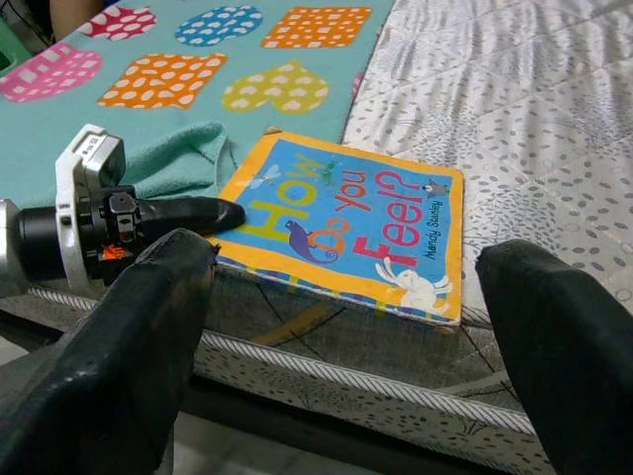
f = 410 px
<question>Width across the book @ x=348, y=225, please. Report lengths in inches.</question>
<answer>About 7.1 in, judging by the image.</answer>
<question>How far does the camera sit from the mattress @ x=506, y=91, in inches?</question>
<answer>I'd estimate 16.3 in.</answer>
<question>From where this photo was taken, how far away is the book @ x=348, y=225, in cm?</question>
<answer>Roughly 29.8 cm from the viewpoint.</answer>
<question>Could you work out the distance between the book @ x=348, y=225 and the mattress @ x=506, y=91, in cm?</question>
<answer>Close to 25.0 cm.</answer>
